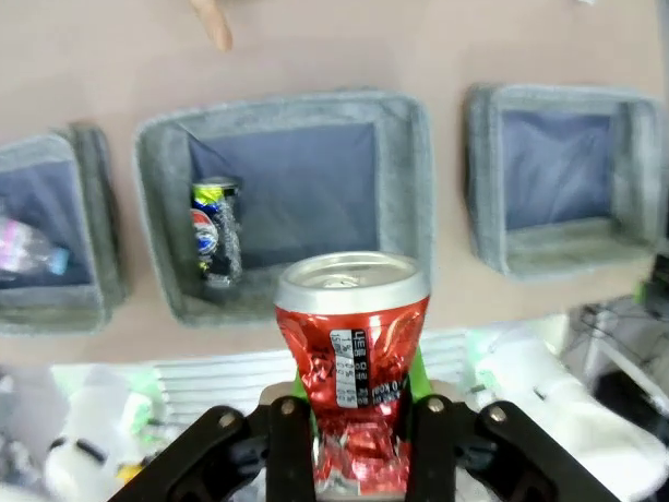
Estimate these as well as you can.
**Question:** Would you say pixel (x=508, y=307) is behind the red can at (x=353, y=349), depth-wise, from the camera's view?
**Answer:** yes

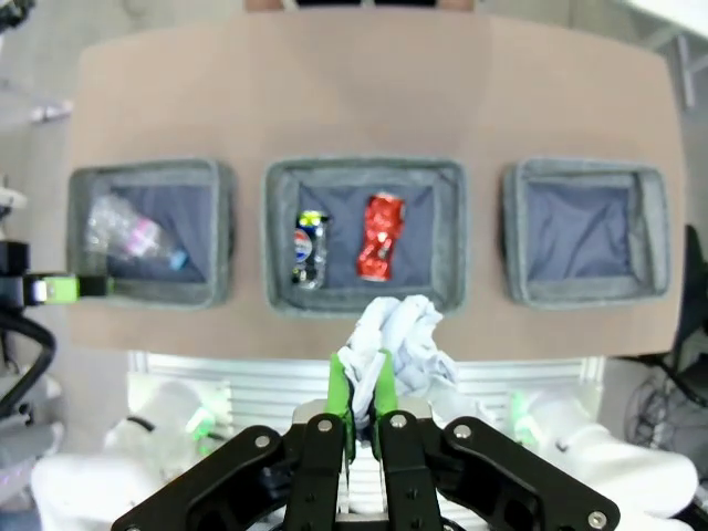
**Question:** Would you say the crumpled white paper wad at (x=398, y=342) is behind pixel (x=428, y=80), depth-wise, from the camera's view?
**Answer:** no

